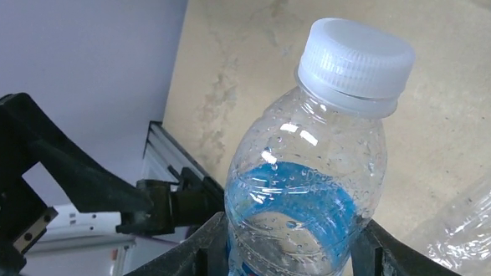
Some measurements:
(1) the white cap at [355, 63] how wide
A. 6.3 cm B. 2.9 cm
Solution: B. 2.9 cm
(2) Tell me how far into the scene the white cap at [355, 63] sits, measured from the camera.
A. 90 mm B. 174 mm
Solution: A. 90 mm
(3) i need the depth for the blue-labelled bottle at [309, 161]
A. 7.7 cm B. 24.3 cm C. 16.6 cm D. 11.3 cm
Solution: D. 11.3 cm
